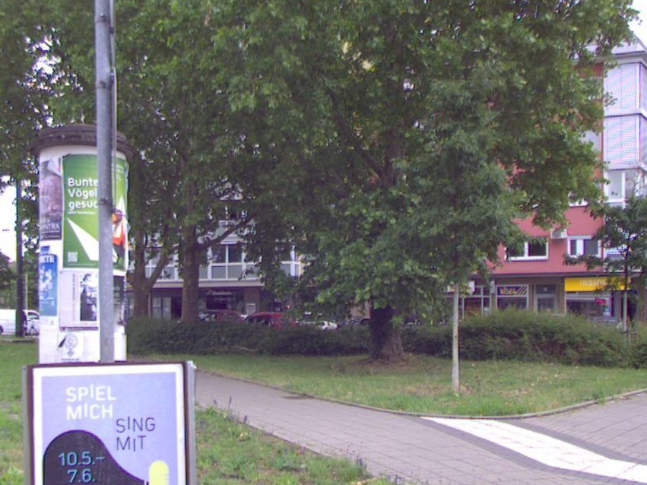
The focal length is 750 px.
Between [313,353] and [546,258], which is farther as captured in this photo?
[546,258]

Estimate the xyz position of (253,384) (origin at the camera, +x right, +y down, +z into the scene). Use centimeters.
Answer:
(-152, 294, 1602)

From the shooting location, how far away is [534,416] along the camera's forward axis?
11008mm

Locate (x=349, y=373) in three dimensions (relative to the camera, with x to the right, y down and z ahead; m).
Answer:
(0.60, 3.05, 18.22)

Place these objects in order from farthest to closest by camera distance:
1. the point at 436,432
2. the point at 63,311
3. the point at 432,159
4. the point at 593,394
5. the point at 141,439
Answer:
1. the point at 432,159
2. the point at 593,394
3. the point at 63,311
4. the point at 436,432
5. the point at 141,439

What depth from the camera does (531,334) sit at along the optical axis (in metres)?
23.0

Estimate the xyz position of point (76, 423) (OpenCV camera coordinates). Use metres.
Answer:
(-3.22, 2.26, 9.40)

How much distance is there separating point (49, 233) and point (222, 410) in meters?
3.70

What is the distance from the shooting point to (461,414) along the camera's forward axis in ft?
35.8

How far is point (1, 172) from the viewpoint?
2801 cm

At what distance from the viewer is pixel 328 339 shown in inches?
982

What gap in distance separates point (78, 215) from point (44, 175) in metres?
0.83

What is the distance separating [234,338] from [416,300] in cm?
1087

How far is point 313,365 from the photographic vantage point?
2068 centimetres

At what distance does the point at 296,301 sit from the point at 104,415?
35.6 ft

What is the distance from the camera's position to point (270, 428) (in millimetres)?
9381

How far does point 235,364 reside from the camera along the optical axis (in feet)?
70.0

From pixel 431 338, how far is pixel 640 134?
81.7ft

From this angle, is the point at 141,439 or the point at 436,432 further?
the point at 436,432

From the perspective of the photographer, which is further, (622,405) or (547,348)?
(547,348)

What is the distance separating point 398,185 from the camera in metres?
18.0

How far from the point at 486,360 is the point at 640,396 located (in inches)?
311

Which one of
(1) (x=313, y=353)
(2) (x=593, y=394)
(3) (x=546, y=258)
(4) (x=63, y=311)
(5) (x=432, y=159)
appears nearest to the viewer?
(4) (x=63, y=311)
